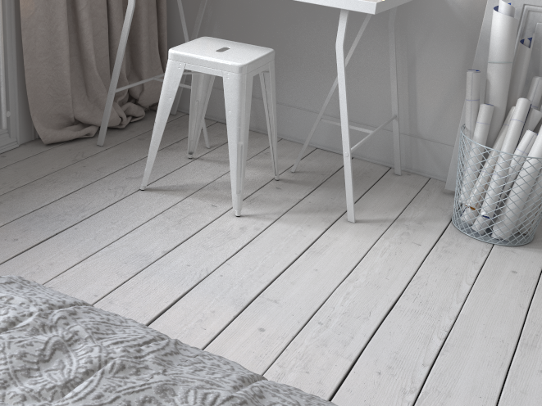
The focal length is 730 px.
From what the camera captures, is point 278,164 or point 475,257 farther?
point 278,164

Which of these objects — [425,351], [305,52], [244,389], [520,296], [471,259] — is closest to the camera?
[244,389]

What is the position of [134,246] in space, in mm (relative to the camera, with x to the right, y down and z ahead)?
(-432, 139, 2289)

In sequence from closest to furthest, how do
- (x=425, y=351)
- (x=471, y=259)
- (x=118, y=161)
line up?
(x=425, y=351) → (x=471, y=259) → (x=118, y=161)

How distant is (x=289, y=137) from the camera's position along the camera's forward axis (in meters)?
3.35

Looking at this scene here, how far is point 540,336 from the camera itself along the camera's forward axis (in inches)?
82.3

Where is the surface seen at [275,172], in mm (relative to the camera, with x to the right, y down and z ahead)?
(16, -123, 2907)

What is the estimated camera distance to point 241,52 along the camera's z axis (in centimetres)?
256

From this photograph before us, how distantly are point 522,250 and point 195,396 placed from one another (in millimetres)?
2030

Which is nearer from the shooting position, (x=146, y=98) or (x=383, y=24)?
(x=383, y=24)

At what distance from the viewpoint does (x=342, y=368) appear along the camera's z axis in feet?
6.05

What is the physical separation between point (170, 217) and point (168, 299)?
520 mm

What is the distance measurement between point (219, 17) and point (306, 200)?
1072 millimetres

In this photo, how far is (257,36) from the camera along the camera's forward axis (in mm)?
3254

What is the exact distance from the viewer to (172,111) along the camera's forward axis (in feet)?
11.5

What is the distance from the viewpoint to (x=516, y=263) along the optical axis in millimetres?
2483

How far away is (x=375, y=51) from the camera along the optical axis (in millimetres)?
3043

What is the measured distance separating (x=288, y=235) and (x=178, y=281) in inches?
19.5

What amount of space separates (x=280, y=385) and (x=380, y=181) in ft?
7.23

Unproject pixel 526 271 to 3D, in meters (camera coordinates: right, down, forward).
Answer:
(0.83, 0.22, 2.44)

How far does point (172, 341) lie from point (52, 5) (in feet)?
7.15

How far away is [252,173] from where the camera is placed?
294 centimetres
